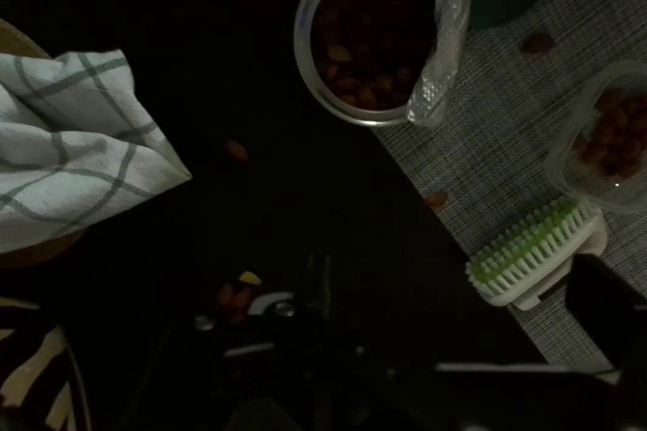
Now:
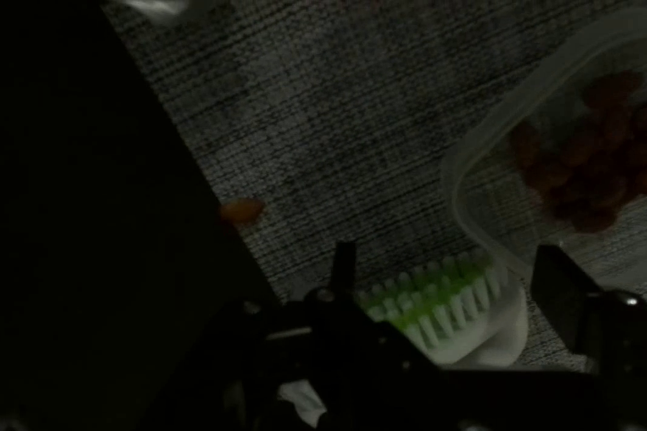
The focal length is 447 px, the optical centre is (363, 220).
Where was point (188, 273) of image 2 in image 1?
[408, 240]
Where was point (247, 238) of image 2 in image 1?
[438, 213]
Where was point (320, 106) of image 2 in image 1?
[469, 136]
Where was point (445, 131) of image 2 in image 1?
[538, 132]
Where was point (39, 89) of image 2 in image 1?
[332, 161]
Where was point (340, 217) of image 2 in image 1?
[486, 191]
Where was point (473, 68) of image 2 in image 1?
[547, 96]
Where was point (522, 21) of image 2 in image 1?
[569, 66]
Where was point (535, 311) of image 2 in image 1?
[609, 221]
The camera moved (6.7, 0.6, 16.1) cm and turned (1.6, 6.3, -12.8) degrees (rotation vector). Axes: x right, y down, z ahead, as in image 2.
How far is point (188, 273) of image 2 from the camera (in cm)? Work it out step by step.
Same point in image 1: (408, 240)
Lens distortion: small
Corrected for the turn = (408, 240) rotated by (-1.6, -6.3, 12.8) degrees = (352, 256)
Shift in x = 352 - 188 = 164 px
Pixels from centre = 352 - 363 = -11 px
Depth = (focal length · move right - pixels from centre · move ahead) / shift = (447 · 6.7 - (-11) · 16.1) / 164 = (2994.9 - (-177.1)) / 164 = 3172 / 164 = 19.3 cm
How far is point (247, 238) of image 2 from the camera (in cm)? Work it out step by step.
Same point in image 1: (438, 213)
Lens distortion: small
Corrected for the turn = (438, 213) rotated by (-1.6, -6.3, 12.8) degrees = (387, 237)
Shift in x = 387 - 247 = 140 px
Pixels from centre = 387 - 363 = 24 px
Depth = (focal length · move right - pixels from centre · move ahead) / shift = (447 · 6.7 - 24 · 16.1) / 140 = (2994.9 - 386.4) / 140 = 2608.5 / 140 = 18.6 cm
